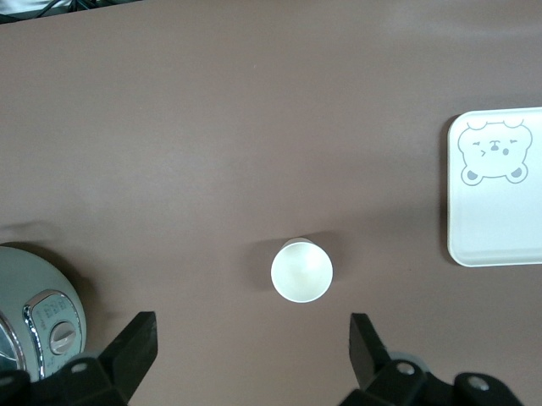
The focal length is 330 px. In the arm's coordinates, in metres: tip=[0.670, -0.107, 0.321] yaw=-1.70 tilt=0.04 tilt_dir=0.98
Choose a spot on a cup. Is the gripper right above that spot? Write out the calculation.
Cup: pixel (301, 268)
Spot straight below the gripper: (274, 232)
Offset right in the image ≈ 0.039 m
Offset up in the image ≈ -0.048 m
Image right, in the arm's axes = (cos(yaw), sin(yaw)) = (cos(-1.70), sin(-1.70)) = (-0.129, -0.992)
Image up, in the arm's axes = (-sin(yaw), cos(yaw)) = (0.992, -0.129)
Move = offset right × image right + offset up × image up = 0.039 × (-0.129, -0.992) + (-0.048) × (0.992, -0.129) = (-0.053, -0.032) m
New position = tip + move = (0.670, -0.107) + (-0.053, -0.032) = (0.617, -0.139) m
Length of the move = √((-0.053)² + (-0.032)²) = 0.062 m
Lined up (within 0.02 m)? 0.062 ≥ 0.02, so no
